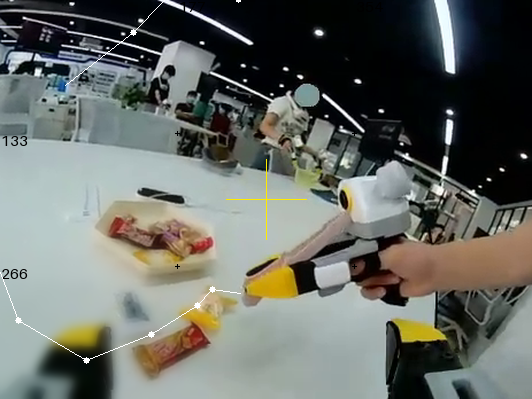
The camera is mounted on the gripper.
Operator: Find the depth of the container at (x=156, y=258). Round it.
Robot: 12 inches
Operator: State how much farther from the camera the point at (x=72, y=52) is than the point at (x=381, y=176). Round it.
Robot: 147 inches
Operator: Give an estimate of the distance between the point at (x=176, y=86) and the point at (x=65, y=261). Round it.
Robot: 212 inches
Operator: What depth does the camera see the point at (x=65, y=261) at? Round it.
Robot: 9 inches
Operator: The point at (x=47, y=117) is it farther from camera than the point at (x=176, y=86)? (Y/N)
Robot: N
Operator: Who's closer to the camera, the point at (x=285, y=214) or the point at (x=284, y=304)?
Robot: the point at (x=284, y=304)
